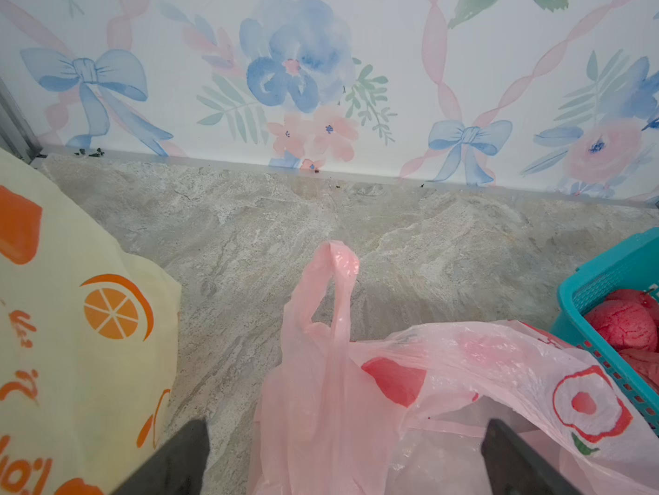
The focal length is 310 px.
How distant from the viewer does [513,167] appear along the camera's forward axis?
1.836 feet

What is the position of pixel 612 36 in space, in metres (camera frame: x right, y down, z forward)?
(0.395, -0.275, 0.418)

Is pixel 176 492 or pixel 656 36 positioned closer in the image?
pixel 176 492

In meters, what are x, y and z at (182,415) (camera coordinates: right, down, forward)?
(-0.130, 0.140, 0.284)

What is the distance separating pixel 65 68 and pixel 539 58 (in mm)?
642

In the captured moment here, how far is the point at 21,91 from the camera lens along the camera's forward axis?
1.461 ft

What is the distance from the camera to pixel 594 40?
421 mm

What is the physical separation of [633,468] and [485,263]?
0.871 feet

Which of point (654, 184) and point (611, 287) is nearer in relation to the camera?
point (611, 287)

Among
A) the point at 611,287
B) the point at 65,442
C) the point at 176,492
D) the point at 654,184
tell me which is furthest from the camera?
the point at 654,184

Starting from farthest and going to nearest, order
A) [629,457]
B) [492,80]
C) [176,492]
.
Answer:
[492,80] → [629,457] → [176,492]

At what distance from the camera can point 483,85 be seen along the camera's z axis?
460mm

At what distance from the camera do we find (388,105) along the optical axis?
0.475m

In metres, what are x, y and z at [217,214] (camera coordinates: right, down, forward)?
(-0.151, -0.041, 0.434)

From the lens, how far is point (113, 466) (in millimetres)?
171

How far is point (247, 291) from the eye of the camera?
0.368 metres

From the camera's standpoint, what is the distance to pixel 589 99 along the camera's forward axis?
478 mm

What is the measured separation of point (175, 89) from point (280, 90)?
0.143 m

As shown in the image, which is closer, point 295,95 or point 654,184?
point 295,95

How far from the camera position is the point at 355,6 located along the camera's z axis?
0.390 m

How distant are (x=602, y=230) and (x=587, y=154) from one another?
0.133 metres

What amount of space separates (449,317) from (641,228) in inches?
18.53

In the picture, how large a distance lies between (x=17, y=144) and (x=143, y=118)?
171 mm
